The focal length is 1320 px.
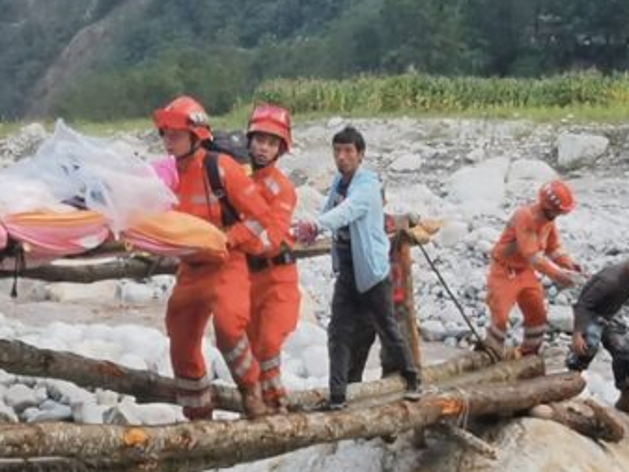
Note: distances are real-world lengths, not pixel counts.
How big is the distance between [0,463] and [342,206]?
2.18 m

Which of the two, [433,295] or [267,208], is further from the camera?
[433,295]

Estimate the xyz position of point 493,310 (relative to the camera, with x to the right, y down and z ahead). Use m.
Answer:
(1.10, 0.47, 8.23)

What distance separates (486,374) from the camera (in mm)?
6584

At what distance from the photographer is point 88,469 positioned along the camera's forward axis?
4491 millimetres

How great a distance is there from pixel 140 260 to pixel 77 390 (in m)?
4.82

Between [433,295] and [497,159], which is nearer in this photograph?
[433,295]

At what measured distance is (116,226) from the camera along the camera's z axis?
4945 mm

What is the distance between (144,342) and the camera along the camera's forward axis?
11.5 meters

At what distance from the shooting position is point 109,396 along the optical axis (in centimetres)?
998

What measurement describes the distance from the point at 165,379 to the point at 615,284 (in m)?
3.85

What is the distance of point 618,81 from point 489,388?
85.1 feet

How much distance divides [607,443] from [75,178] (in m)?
3.22

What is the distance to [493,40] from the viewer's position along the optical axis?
41.9 meters

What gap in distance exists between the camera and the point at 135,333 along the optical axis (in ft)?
38.7

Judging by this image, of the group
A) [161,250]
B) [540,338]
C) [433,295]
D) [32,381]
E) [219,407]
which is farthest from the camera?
[433,295]

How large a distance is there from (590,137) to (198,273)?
18707mm

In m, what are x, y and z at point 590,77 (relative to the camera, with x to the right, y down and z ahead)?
(6.47, -3.73, 31.55)

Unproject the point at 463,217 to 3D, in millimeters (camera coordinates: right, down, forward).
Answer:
(1991, -246, 17855)

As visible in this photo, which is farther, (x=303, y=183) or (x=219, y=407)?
(x=303, y=183)

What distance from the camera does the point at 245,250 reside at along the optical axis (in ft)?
18.2

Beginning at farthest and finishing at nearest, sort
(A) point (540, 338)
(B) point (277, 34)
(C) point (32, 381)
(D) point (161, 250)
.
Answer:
(B) point (277, 34), (C) point (32, 381), (A) point (540, 338), (D) point (161, 250)

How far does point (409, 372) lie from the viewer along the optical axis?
6117 millimetres
